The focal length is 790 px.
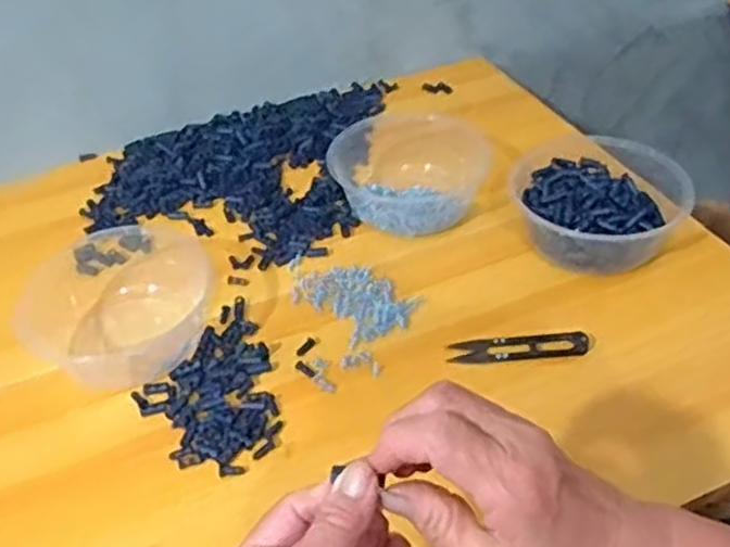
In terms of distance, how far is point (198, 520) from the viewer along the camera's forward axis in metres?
0.484

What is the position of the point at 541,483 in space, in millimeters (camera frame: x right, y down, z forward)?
(65, 77, 292)

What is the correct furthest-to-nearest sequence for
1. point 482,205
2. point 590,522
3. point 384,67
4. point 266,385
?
point 384,67 > point 482,205 > point 266,385 > point 590,522

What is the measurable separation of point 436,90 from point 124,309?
419 mm

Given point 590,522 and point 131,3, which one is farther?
point 131,3

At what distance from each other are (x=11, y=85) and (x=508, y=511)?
65.4cm

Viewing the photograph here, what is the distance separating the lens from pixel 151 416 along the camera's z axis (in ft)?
1.797

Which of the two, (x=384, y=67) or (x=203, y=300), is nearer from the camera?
(x=203, y=300)

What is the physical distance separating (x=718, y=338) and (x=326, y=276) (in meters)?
0.295

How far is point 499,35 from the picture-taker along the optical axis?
884 millimetres

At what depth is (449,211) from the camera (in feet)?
2.161

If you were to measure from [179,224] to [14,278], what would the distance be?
144mm

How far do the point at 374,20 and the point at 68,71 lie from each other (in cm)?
30.7

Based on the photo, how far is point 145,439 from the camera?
531mm

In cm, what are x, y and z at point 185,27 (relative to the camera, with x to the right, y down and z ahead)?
(-17.2, -23.6, 76.2)

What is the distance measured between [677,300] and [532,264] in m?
0.110

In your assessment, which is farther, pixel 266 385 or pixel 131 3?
pixel 131 3

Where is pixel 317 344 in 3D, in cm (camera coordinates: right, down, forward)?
(-3.5, 5.3, 58.9)

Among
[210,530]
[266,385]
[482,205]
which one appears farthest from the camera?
[482,205]

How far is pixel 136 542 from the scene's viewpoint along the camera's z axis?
47.3cm

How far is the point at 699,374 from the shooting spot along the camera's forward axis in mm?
541

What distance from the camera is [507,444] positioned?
0.300m

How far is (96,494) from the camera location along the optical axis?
1.624 feet
